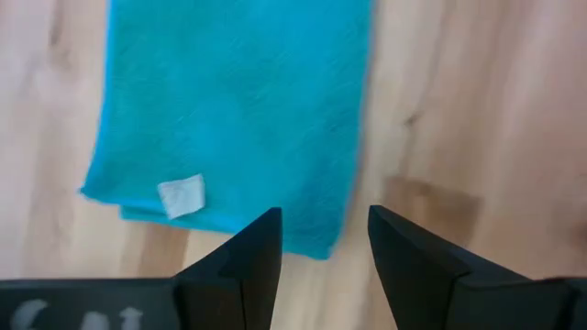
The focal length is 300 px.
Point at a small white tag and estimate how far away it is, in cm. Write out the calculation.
Pixel: (180, 192)
Edge pixels: (179, 179), (187, 213)
Apparent span = sqrt((187 - 179)^2 + (213 - 179)^2) = 35 px
True span: about 1.9 cm
Distance from the camera = focal length * true span / apparent span = 300 * 1.9 / 35 = 16.3 cm
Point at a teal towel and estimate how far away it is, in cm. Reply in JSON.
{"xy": [235, 72], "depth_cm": 14.8}
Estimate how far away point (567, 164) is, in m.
0.11
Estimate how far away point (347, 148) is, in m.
0.14
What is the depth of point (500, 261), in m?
0.12
